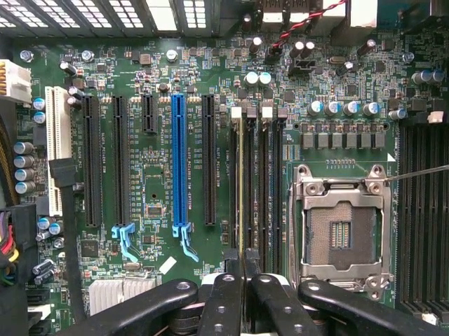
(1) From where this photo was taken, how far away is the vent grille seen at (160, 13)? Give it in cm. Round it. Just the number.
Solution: 16
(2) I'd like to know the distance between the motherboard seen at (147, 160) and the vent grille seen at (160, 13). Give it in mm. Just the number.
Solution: 95
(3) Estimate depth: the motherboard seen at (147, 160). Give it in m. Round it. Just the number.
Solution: 0.20
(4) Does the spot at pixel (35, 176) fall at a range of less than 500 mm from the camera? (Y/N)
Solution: Y.
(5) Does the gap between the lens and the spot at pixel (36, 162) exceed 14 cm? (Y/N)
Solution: Y.
